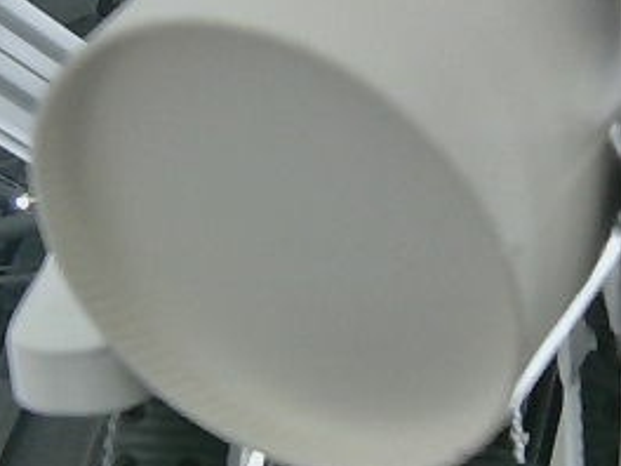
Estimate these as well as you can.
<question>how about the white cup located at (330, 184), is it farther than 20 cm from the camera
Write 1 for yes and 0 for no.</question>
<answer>0</answer>
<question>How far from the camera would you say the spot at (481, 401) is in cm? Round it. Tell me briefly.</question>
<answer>Approximately 11 cm.</answer>
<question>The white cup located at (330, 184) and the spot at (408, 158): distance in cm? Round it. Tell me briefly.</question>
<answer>The distance is about 1 cm.</answer>
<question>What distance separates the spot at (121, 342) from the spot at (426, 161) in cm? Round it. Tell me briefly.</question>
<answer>roughly 5 cm</answer>
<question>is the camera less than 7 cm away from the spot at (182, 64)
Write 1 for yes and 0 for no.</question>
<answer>0</answer>
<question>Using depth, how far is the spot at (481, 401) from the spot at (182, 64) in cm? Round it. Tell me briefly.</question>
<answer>Just about 4 cm.</answer>
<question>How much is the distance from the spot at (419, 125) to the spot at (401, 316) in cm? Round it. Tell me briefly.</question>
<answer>Just about 2 cm.</answer>
